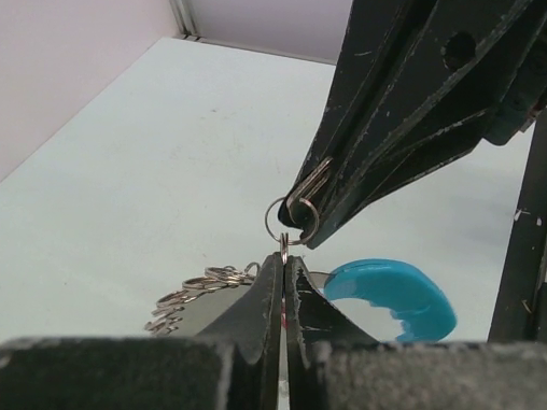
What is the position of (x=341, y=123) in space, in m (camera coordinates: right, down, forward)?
(0.022, -0.026, 0.135)

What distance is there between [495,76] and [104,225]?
1.745 ft

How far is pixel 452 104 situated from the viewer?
14.6cm

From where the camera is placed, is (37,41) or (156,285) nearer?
(156,285)

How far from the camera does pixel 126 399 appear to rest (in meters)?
0.032

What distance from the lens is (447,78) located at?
0.114 m

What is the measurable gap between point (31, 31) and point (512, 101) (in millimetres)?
711

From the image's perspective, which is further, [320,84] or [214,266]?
[320,84]

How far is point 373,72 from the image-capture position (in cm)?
12.6

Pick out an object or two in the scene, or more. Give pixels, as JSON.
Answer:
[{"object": "small wire keyring", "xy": [283, 245]}]

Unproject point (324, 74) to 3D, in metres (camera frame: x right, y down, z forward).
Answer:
(0.087, -0.221, 0.715)

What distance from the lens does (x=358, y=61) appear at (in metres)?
0.129

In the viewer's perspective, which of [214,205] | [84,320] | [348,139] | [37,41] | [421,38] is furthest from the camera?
[37,41]

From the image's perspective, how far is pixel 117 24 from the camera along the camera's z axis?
77.9 centimetres

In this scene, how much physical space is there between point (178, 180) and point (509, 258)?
1.426ft

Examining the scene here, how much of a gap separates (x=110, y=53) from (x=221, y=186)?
1.292ft

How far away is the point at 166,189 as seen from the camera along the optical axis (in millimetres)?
596

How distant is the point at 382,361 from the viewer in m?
0.033
